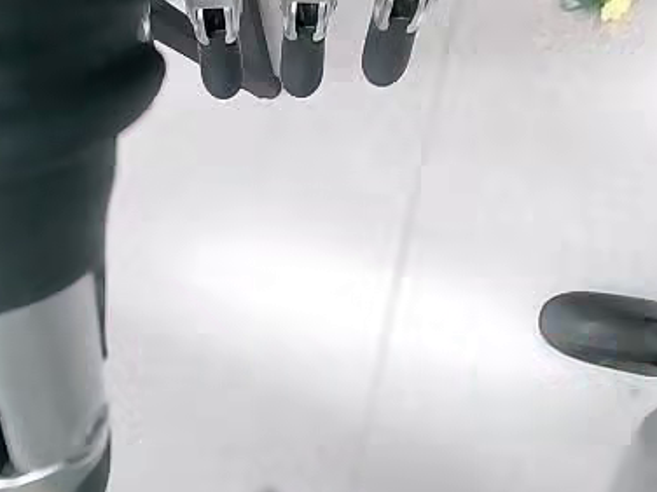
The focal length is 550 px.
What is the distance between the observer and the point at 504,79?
0.593m

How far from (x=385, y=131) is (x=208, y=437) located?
1.358 feet

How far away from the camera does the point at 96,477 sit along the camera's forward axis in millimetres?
83

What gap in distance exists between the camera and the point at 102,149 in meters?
0.058

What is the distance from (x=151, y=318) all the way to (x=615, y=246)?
51.8 centimetres

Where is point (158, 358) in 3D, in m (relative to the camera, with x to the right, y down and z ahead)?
(-0.219, 0.147, 0.694)

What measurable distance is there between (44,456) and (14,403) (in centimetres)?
1.1

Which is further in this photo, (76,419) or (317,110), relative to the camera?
(317,110)

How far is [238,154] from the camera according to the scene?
0.684 m

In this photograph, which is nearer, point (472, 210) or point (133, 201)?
point (472, 210)

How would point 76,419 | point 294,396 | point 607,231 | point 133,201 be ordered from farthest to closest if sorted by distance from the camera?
point 133,201
point 294,396
point 607,231
point 76,419

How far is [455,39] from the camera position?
2.003 ft

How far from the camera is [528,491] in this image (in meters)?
0.563

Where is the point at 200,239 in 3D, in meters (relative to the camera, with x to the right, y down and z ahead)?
(-0.164, -0.007, 0.692)

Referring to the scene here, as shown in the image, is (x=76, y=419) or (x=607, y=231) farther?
(x=607, y=231)

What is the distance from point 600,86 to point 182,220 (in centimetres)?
47.5

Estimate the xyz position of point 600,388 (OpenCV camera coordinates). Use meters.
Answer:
(0.237, 0.126, 0.555)

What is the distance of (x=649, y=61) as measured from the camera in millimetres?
555

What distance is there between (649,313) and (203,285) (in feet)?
1.472

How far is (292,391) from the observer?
63.5cm

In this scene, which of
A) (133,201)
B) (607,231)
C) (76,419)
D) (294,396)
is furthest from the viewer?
(133,201)

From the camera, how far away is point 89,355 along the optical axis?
0.234ft
